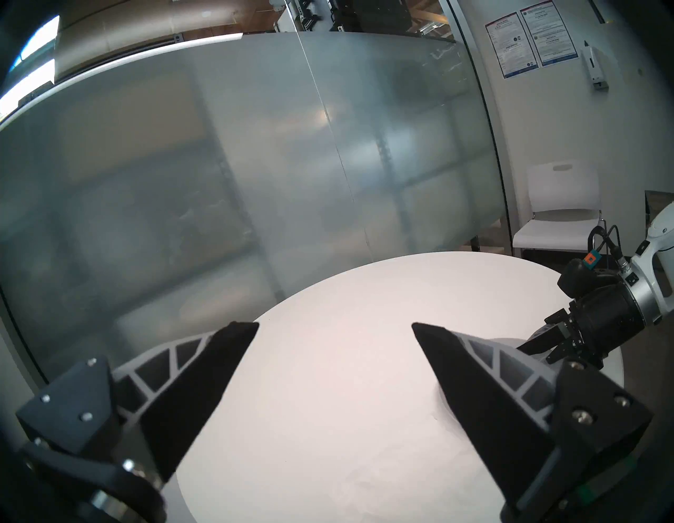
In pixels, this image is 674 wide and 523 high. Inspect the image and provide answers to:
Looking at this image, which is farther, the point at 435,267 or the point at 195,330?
the point at 195,330

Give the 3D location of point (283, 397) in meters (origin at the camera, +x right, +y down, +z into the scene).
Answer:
(-0.098, 0.260, 0.465)

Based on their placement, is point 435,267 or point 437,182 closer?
point 435,267

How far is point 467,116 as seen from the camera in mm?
1519

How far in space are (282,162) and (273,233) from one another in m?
0.277

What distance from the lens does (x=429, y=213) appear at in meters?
1.391

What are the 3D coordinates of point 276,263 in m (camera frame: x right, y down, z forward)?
(-0.232, 0.014, 1.001)

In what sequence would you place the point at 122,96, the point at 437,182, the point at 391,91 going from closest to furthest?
the point at 122,96 → the point at 391,91 → the point at 437,182

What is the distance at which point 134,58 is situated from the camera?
66.6cm

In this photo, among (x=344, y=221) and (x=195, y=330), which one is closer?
(x=195, y=330)

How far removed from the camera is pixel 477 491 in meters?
0.219

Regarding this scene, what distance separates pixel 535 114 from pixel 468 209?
80.3 cm

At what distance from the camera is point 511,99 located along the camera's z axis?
4.953ft

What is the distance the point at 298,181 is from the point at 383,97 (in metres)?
0.625

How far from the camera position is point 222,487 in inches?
12.24

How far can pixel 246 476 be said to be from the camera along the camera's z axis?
12.74 inches

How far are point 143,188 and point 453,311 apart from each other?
96.4cm

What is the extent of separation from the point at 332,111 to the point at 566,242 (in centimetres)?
136.3

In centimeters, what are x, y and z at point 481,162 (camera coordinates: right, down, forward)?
(98.7, -65.4, 163.1)

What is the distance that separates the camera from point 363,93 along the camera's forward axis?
1.110 meters

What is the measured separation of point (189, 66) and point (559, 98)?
1.999m

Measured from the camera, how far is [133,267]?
2.485 ft

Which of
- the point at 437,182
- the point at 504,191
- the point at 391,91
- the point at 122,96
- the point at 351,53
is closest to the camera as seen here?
the point at 122,96
